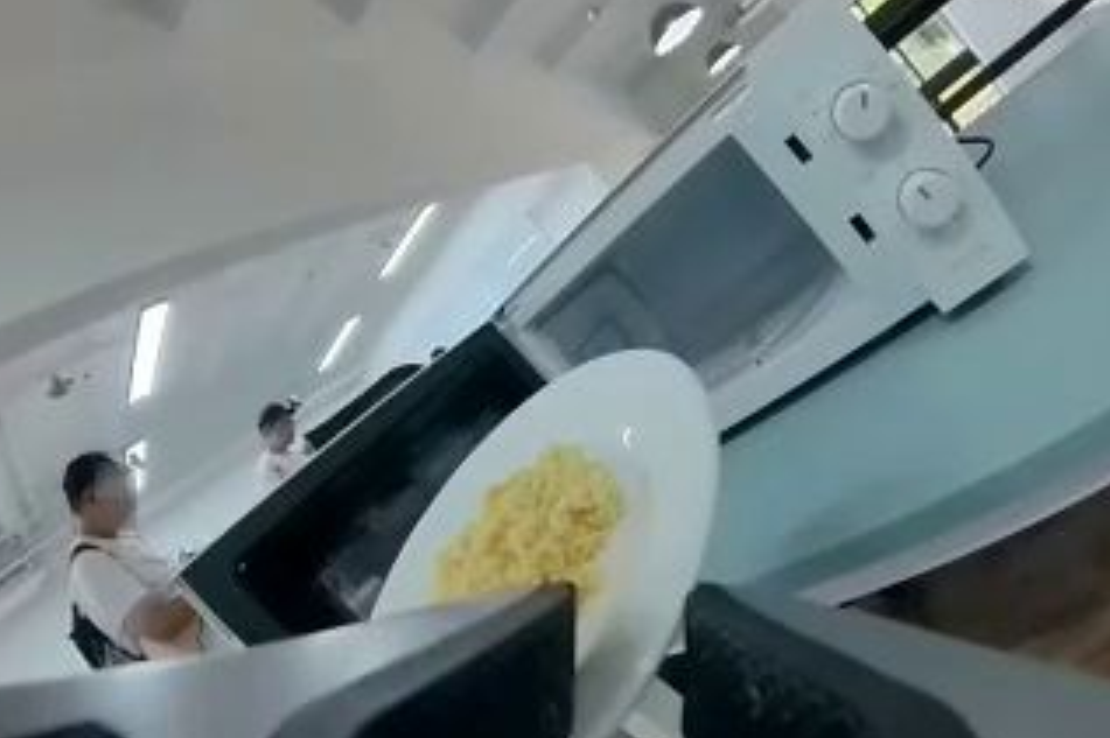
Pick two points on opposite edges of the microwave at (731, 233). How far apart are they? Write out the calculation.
Real span ≈ 24.4 cm
Edges: (656, 148), (843, 361)
Span in the image = sqrt((843 - 656)^2 + (361 - 148)^2) = 283 px
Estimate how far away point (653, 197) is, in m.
0.439
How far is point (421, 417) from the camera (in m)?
0.426
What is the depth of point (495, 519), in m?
0.159
